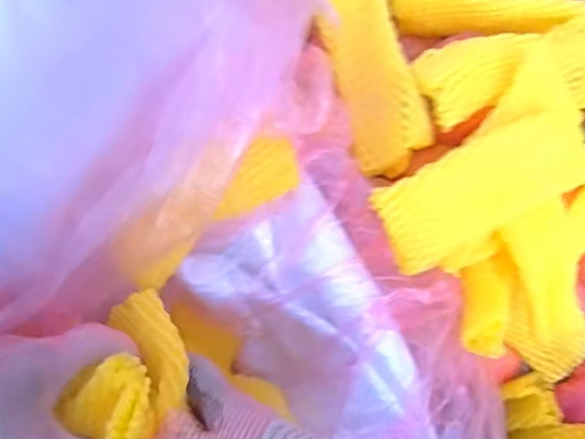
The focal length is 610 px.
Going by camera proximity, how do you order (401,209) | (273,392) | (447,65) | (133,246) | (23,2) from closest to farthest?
1. (23,2)
2. (133,246)
3. (401,209)
4. (447,65)
5. (273,392)

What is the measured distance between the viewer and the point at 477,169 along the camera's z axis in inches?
16.11

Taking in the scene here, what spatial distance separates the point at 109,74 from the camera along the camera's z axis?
0.32m

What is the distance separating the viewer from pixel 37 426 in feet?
1.02

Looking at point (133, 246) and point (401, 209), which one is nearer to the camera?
point (133, 246)

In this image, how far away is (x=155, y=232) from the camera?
345 mm

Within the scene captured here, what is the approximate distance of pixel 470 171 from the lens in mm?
408

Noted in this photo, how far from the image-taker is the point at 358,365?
0.42 m

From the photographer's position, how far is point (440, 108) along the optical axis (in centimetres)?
41.5

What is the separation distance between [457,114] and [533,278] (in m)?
0.13

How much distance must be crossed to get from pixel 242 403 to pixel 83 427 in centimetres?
8.9

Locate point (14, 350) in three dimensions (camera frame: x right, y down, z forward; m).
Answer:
(-0.140, 0.066, 0.316)

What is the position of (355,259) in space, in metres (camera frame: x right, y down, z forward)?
(0.046, 0.029, 0.437)

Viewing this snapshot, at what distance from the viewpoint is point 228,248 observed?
426 millimetres

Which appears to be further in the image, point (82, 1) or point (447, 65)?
point (447, 65)

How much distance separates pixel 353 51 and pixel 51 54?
0.23 metres

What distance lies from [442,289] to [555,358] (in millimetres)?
138

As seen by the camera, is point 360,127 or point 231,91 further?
point 360,127

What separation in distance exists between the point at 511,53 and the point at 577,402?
0.995 feet

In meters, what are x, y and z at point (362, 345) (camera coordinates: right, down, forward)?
(0.048, 0.085, 0.413)

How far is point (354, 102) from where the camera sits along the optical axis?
463 mm

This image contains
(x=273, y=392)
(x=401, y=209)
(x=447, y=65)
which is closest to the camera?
(x=401, y=209)

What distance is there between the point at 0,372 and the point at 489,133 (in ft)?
1.07
